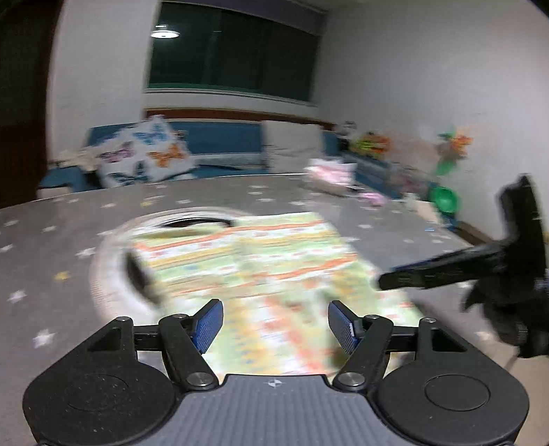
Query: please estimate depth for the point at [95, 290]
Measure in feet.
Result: Roughly 0.8 feet.
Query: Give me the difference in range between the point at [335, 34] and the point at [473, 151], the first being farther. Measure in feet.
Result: Roughly 3.3 feet farther from the camera.
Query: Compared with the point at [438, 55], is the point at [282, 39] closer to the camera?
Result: No
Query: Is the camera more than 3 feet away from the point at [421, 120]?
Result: Yes
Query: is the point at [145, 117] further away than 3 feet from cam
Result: Yes
